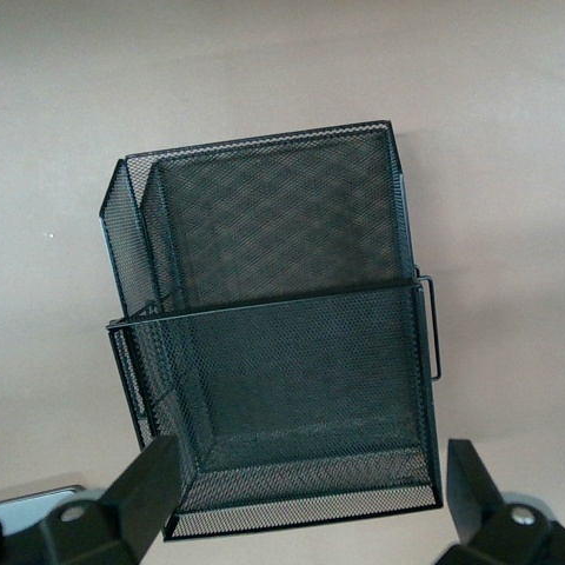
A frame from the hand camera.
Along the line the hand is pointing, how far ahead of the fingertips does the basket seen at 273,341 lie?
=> 34.8 cm more.
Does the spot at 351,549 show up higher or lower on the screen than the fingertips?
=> The spot at 351,549 is lower in the camera image.
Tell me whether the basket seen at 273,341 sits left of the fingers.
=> yes
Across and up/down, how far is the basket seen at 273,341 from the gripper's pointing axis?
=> You'd move 6.9 cm to the left and 4.6 cm down.
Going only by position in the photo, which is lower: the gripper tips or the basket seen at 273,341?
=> The gripper tips are lower in the photo.
